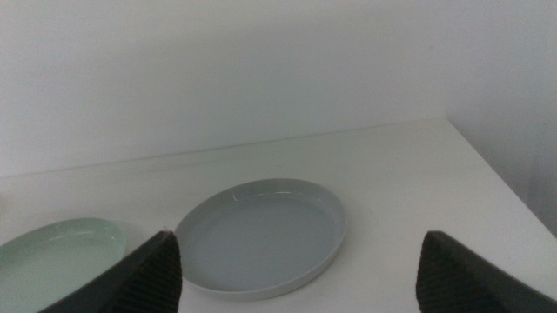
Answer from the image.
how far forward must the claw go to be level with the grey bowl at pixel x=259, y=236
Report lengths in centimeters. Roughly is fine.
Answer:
27 centimeters in the pointing direction.
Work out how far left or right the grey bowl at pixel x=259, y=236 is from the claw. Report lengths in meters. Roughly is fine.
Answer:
About 0.03 meters to the left, I think.
